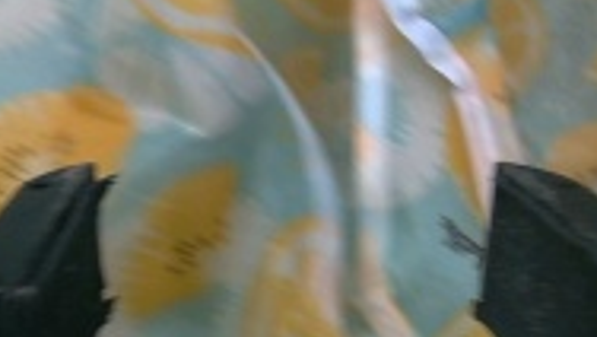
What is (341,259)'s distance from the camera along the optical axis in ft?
0.488

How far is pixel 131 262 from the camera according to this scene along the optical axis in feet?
0.459

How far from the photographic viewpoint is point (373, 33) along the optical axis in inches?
6.06

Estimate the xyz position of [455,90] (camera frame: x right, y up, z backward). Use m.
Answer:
(0.034, 0.017, -0.155)

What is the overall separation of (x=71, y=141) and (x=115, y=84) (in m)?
0.017

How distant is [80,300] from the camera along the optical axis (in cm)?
8.3

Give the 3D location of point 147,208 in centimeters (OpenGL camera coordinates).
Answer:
(-3.2, -0.8, -14.3)

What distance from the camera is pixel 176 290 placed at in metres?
0.146

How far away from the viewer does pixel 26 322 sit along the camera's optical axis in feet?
0.214

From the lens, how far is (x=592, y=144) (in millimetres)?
224

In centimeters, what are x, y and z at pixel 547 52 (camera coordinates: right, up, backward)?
(7.6, 3.6, -21.8)

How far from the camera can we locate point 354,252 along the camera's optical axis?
14.9 centimetres

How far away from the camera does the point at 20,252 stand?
2.81 inches

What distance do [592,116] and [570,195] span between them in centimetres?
14.9

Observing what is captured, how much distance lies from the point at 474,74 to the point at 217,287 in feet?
0.241

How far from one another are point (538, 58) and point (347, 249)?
106 millimetres

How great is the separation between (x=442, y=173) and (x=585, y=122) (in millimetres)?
92
